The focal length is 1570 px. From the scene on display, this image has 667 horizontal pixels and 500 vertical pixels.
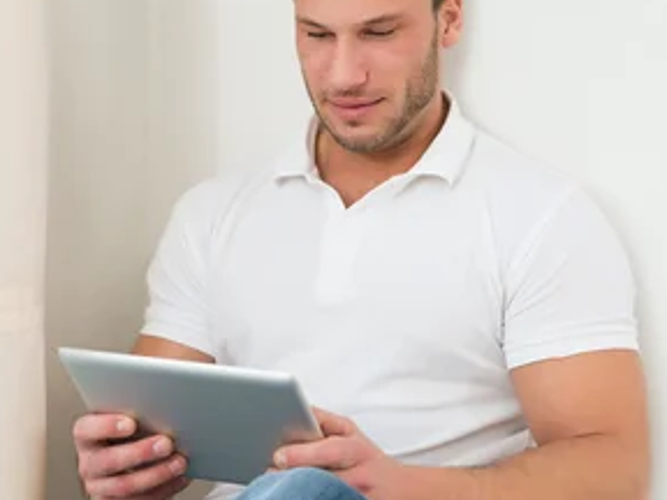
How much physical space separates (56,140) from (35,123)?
31cm

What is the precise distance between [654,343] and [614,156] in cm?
20

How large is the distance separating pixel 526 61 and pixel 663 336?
0.33 meters

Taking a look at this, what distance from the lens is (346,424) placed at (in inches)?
57.2

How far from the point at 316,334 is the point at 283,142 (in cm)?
35

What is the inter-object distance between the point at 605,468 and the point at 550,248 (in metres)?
0.23

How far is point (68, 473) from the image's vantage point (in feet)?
6.39

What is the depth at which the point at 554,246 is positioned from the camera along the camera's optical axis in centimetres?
160

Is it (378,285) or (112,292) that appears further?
(112,292)

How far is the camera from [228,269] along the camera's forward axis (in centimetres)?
176

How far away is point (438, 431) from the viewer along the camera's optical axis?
164cm

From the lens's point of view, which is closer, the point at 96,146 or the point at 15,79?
the point at 15,79

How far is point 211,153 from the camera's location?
2.01m

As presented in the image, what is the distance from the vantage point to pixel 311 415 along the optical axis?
1365 millimetres

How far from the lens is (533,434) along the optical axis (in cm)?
159

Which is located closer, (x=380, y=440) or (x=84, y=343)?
(x=380, y=440)

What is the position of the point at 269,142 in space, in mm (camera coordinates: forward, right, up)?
(1956, -79, 134)

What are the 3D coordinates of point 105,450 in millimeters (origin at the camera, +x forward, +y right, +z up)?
(1535, -224, -197)

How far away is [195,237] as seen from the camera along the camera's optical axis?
182 centimetres

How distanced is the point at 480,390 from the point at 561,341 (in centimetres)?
12

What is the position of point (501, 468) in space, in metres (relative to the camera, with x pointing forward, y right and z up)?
(1.53, 0.16, -0.21)
